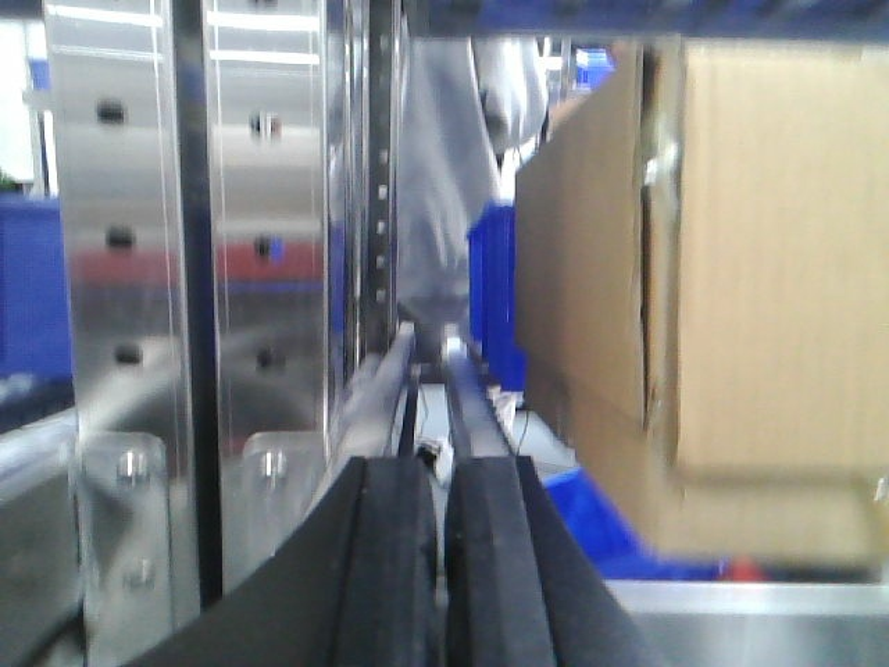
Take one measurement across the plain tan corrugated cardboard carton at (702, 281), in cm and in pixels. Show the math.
Actual size ≈ 19.0 cm
Edge pixels: (702, 42), (702, 553)
Size in the image = 553 - 42 = 511 px
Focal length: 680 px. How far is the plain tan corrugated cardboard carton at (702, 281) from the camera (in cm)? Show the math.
Distance = focal length · actual size / size in the image = 680 · 19.0 / 511 = 25.3 cm
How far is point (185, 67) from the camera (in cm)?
26.9
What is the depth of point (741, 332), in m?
0.247
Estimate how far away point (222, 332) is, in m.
0.289
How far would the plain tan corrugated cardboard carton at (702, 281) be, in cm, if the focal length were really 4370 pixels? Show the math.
Distance = focal length · actual size / size in the image = 4370 · 19.0 / 511 = 162.5 cm
